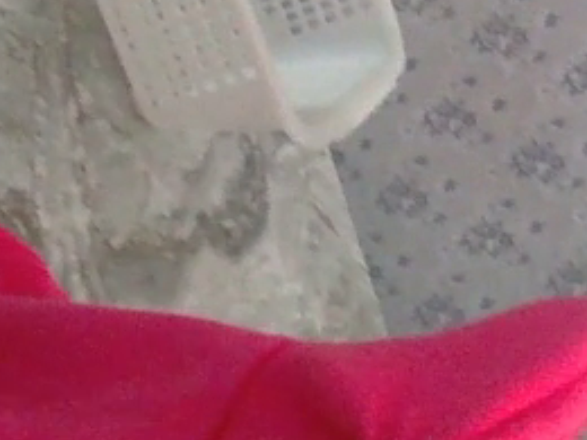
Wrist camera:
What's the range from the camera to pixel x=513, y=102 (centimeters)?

It's about 76.0 centimeters away.

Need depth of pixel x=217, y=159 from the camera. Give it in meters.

Roughly 0.590 meters from the viewpoint.

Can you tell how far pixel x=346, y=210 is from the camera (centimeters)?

The depth is 77.4 centimeters.

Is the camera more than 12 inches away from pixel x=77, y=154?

Yes

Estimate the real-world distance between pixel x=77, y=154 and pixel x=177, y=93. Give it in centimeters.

That's roughly 6.5 centimeters.

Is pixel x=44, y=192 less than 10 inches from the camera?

No

